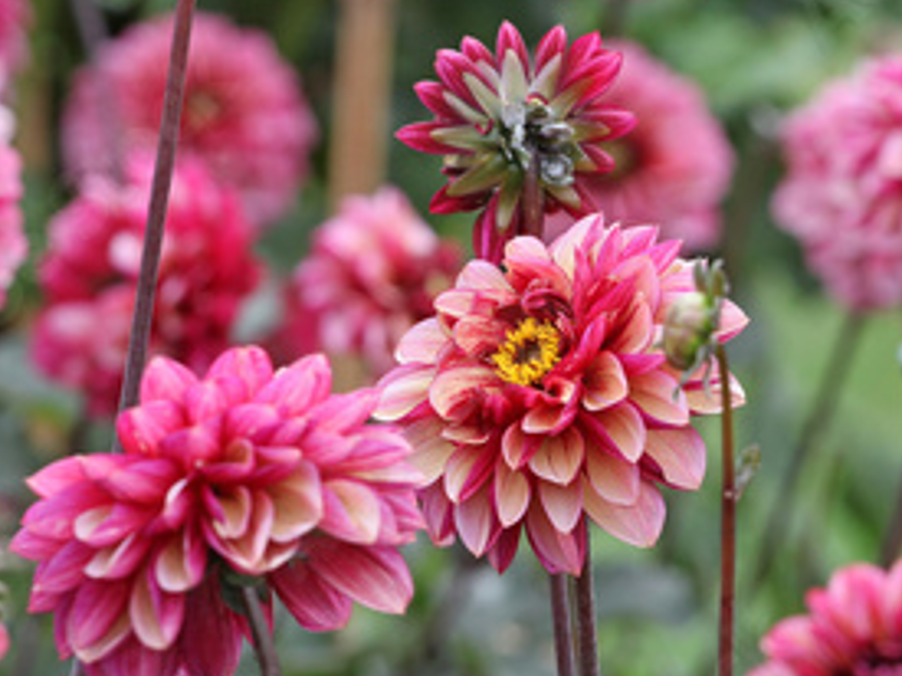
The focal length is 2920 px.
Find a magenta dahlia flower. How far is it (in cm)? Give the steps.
Position in the image: (218, 520)
Edges: (31, 605), (401, 438)
Span in the image = √((401 - 31)² + (605 - 438)²) = 406 px
True span ≈ 10.6 cm
Distance = focal length · true span / span in the image = 2920 · 10.6 / 406 = 76.2 cm
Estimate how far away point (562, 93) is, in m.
0.800
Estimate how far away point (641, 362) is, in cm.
77.1
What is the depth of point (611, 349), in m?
0.781
